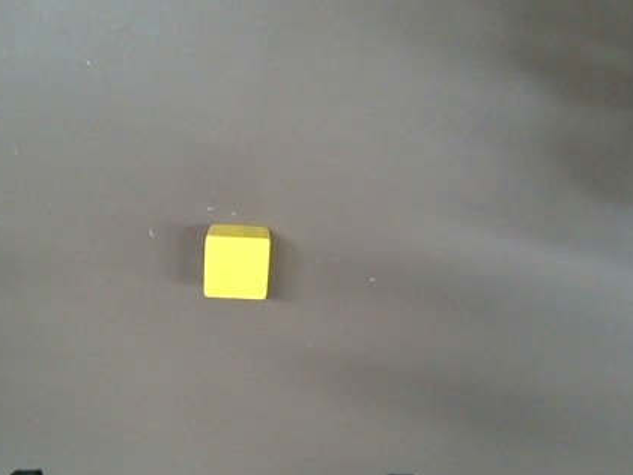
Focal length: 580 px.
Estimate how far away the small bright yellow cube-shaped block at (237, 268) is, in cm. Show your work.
Actual size: about 6.1 cm
Opposite edges: (237, 224), (237, 299)
Apparent size = 299 - 224 = 75 px
Distance = focal length * actual size / apparent size = 580 * 6.1 / 75 = 47.2 cm
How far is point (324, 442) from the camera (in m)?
0.546
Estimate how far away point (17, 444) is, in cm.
55.5
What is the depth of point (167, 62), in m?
0.451
